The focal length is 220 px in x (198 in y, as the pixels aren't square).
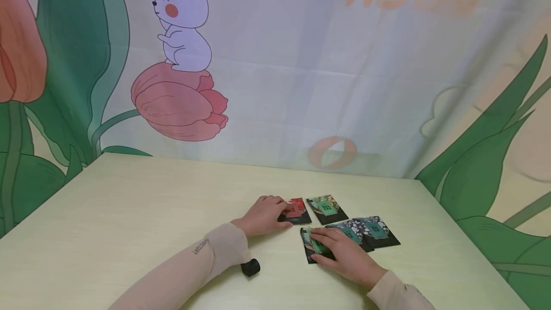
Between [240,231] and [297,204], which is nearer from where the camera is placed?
[240,231]

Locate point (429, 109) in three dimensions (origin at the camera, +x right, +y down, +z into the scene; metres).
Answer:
(0.403, -0.135, 0.581)

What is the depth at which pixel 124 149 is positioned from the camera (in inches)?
26.41

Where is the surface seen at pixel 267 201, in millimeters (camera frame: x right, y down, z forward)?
(-19, 116, 508)

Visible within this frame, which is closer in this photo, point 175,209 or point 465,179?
point 175,209

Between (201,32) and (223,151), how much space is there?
0.340 m

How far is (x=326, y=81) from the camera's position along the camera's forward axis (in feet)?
1.720

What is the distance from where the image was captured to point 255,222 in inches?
17.53

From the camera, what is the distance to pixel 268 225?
0.452m

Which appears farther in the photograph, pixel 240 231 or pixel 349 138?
pixel 349 138

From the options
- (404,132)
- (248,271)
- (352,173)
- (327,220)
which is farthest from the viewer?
(352,173)

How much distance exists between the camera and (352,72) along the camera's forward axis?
513 millimetres

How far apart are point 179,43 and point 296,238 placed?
0.531 m

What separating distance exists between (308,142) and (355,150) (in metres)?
0.142

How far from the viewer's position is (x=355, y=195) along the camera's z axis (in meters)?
0.646

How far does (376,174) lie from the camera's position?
2.412ft

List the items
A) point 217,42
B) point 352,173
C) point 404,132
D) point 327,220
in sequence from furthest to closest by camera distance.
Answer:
point 352,173 > point 404,132 > point 327,220 > point 217,42

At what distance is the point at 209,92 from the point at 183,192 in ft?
0.927

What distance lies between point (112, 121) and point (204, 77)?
0.306 meters

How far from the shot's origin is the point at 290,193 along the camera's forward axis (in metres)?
0.612

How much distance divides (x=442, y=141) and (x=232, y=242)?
647 mm

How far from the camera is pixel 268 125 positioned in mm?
603

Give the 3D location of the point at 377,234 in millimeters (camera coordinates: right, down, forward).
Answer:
(240, 206, 522)
